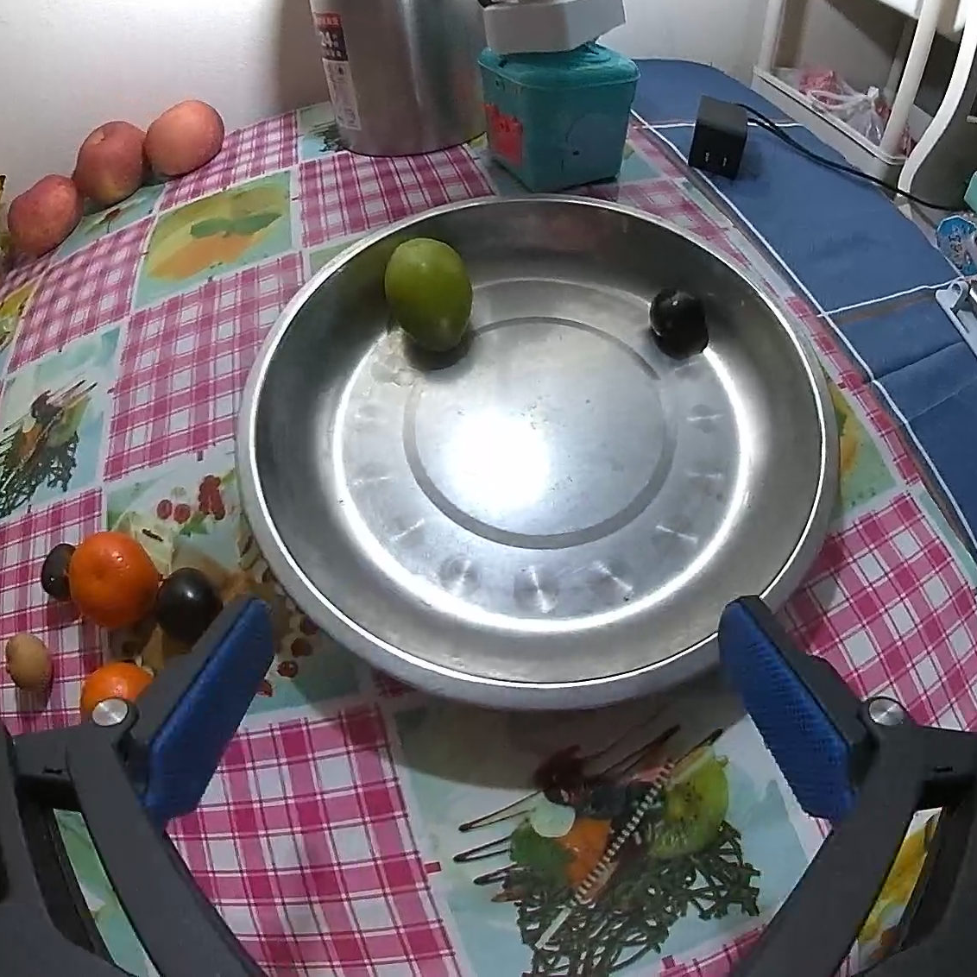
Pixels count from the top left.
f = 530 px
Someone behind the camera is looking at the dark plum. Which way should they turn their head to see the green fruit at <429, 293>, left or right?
left

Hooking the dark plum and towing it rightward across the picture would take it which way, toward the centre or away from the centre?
away from the centre

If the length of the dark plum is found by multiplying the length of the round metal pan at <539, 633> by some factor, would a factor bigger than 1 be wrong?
yes

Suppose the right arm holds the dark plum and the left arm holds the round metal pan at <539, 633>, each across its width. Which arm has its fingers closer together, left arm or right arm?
right arm

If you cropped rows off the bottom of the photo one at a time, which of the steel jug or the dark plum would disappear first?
the dark plum

